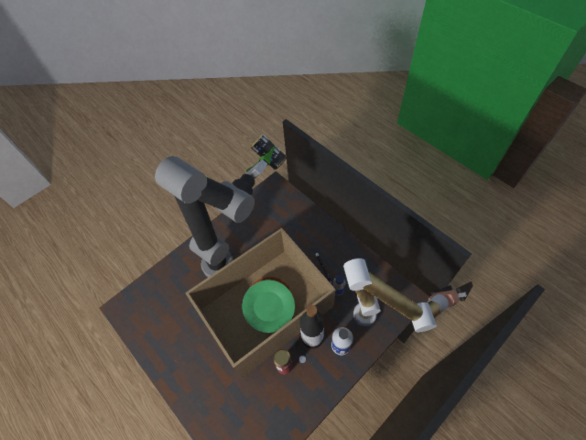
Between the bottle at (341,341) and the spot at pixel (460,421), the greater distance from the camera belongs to the spot at pixel (460,421).
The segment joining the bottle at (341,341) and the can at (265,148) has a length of sixty-nine centimetres.
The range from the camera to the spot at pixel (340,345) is one hundred twenty-six centimetres.
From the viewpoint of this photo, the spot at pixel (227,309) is one hundred forty-five centimetres away.
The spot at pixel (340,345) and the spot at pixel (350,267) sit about thirty-four centimetres from each other.
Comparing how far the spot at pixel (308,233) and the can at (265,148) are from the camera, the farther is the spot at pixel (308,233).
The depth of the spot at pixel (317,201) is one hundred eighty-four centimetres.
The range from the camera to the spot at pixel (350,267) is one hundred six centimetres.
